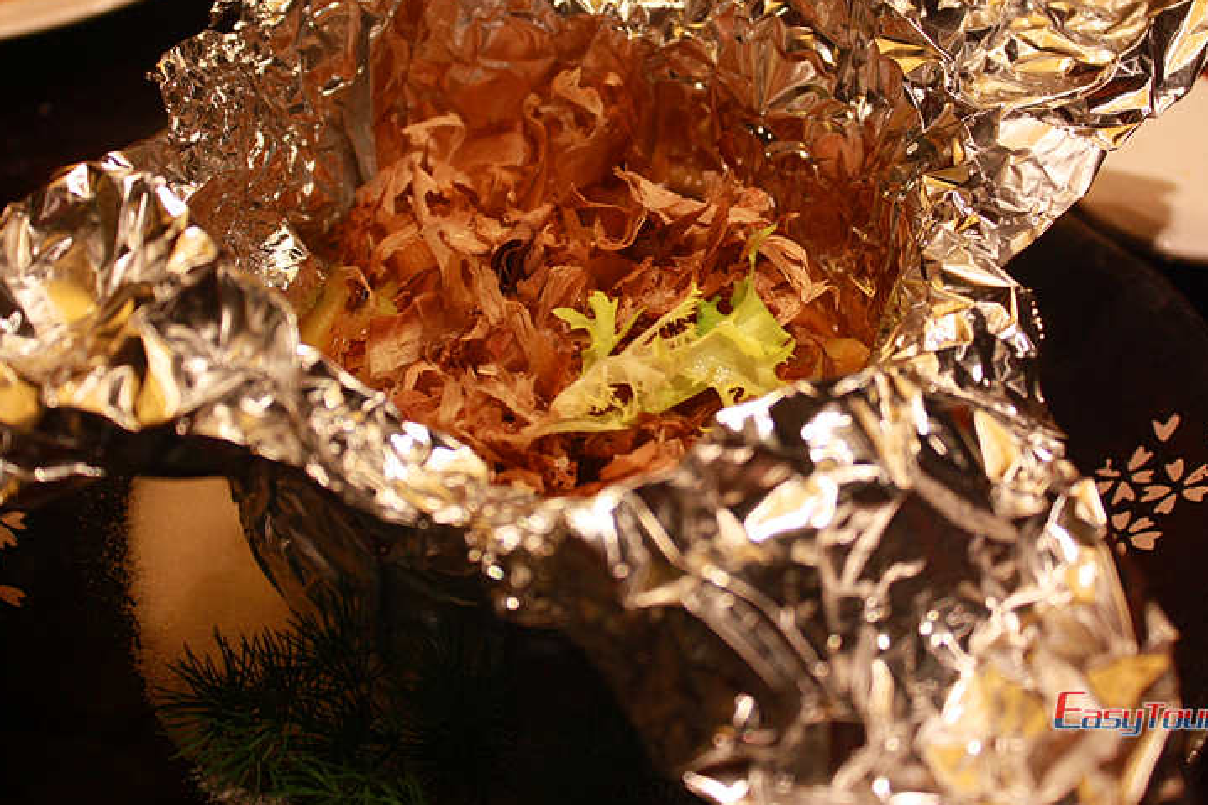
Range to the green garnish?
A) 0.448 metres B) 0.311 metres
A
